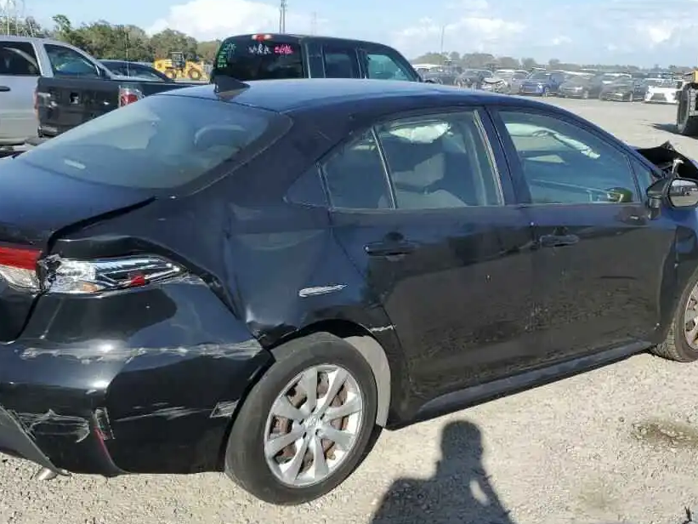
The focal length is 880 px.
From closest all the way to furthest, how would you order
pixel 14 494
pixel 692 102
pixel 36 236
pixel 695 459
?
pixel 36 236 → pixel 14 494 → pixel 695 459 → pixel 692 102

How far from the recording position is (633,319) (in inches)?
189

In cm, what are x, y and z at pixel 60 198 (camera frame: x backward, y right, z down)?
(-324, -107, -24)

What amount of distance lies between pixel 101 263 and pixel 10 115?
934 centimetres

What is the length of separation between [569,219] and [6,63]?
372 inches

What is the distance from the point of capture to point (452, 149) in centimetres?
408

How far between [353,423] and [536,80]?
51.4 meters

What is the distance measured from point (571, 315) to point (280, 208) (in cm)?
179

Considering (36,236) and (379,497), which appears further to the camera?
(379,497)

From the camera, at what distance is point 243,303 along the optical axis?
3162 millimetres

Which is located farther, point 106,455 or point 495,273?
point 495,273

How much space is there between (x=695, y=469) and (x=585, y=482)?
568 millimetres

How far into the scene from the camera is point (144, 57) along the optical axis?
6215cm

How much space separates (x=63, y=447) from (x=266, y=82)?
2.27m

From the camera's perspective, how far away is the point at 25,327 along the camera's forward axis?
2996mm

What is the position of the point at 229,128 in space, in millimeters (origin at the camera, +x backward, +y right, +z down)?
(-3724, -506, -567)

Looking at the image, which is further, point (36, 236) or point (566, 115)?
point (566, 115)

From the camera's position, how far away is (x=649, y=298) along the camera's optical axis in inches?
191

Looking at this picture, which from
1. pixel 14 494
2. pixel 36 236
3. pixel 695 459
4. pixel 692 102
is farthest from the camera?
pixel 692 102

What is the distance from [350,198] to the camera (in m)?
3.62

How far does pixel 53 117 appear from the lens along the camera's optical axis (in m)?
9.60

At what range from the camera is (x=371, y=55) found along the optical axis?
445 inches

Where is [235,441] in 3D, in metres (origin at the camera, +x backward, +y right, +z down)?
(-3.24, -0.42, 0.67)
